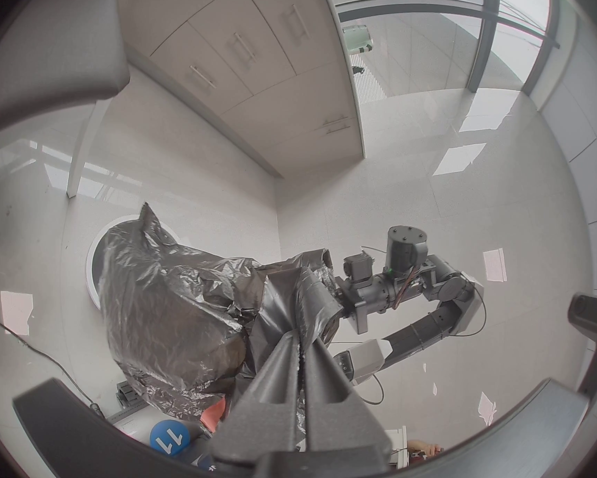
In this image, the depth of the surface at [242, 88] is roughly 64.8 centimetres.
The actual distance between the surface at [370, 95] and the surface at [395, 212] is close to 108.3 centimetres.
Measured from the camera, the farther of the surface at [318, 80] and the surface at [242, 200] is the surface at [242, 200].
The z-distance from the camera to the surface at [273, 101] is 74.8 centimetres.
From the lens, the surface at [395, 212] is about 111.5 centimetres away.
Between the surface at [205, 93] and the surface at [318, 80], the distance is 51.9 centimetres.
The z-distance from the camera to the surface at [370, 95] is 125.6 centimetres.
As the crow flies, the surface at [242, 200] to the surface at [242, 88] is 61.7 centimetres.
